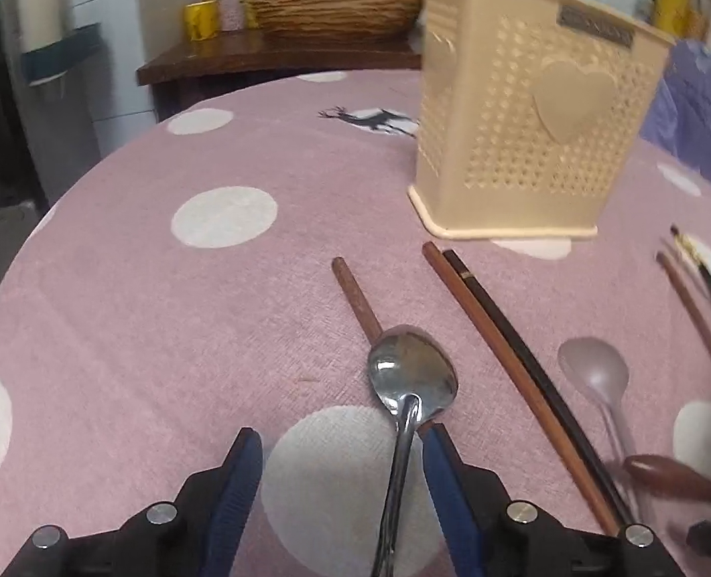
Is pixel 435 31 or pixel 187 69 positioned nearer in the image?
pixel 435 31

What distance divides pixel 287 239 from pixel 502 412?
0.485 ft

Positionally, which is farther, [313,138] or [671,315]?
[313,138]

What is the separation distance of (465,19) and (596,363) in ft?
0.57

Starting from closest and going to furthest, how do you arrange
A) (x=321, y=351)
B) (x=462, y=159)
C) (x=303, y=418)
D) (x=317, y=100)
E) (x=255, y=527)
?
(x=255, y=527) < (x=303, y=418) < (x=321, y=351) < (x=462, y=159) < (x=317, y=100)

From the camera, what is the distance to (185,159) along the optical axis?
31.1 centimetres

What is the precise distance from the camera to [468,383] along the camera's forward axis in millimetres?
167

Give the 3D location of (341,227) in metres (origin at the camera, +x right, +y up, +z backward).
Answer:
(-0.008, 0.036, -0.243)

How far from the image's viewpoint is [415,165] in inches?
12.14

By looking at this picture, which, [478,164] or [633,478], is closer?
[633,478]

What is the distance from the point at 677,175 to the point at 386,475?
53.3cm

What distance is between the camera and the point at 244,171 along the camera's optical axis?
293 millimetres

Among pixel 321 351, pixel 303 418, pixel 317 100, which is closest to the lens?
pixel 303 418

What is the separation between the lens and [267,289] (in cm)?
20.3

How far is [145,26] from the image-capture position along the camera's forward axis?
655 mm

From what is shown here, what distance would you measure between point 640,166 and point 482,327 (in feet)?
1.25

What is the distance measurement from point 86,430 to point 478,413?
6.51 inches

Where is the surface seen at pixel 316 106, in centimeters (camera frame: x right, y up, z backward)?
(-3.9, 19.2, -40.3)

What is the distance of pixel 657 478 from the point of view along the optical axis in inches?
4.62

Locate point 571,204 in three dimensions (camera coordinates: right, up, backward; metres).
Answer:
(0.139, 0.057, -0.236)

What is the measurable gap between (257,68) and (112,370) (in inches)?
27.25

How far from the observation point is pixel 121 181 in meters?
0.29

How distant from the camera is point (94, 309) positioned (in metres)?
0.19
